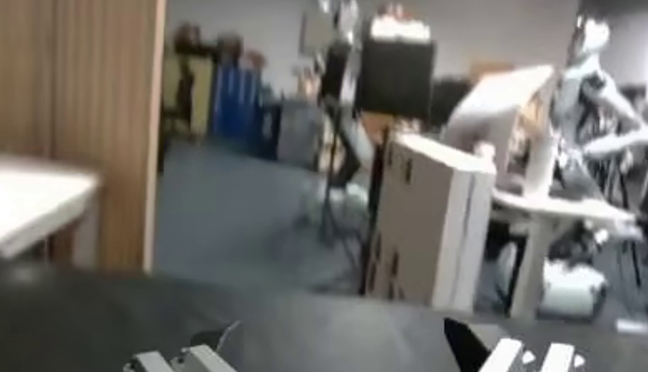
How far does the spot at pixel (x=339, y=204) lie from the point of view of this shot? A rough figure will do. 3.9m
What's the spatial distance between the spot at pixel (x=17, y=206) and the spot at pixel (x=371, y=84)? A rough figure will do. 1.7m
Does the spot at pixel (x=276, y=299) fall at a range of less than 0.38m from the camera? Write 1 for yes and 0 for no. 0
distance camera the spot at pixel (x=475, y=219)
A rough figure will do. 1.4m
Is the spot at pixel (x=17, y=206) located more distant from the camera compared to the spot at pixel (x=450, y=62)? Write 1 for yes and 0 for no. 0
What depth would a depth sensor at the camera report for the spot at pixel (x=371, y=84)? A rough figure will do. 2.3m
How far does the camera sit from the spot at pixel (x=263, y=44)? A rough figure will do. 7.5m
